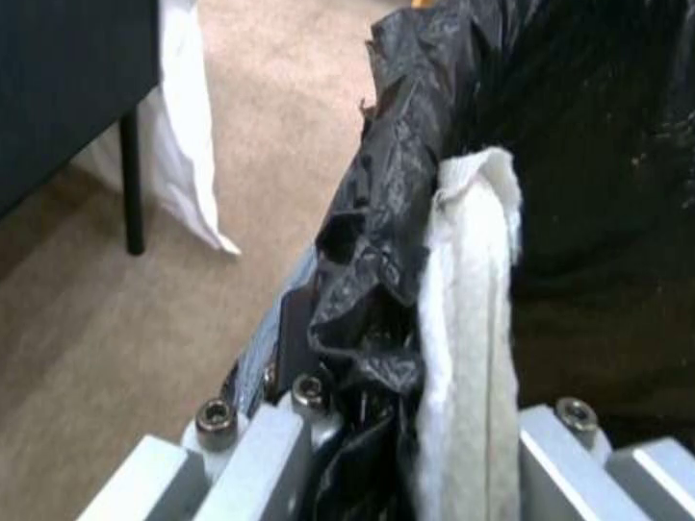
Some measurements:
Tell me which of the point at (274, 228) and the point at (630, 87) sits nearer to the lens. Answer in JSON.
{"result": "point at (630, 87)"}
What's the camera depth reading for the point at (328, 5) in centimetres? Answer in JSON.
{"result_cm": 156.2}
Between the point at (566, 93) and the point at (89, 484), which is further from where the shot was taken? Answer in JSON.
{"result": "point at (89, 484)"}
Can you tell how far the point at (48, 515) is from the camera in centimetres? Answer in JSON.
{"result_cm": 42.6}
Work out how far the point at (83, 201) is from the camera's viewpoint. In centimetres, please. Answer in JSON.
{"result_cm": 71.0}
